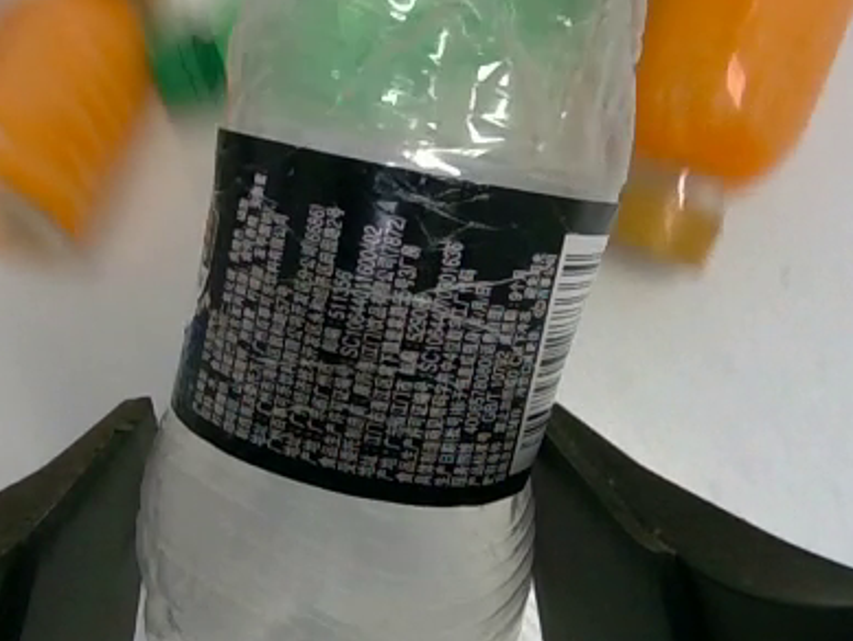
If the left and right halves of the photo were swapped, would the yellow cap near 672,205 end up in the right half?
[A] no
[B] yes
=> [A]
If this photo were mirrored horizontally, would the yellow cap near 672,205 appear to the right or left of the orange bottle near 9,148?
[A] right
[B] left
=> [B]
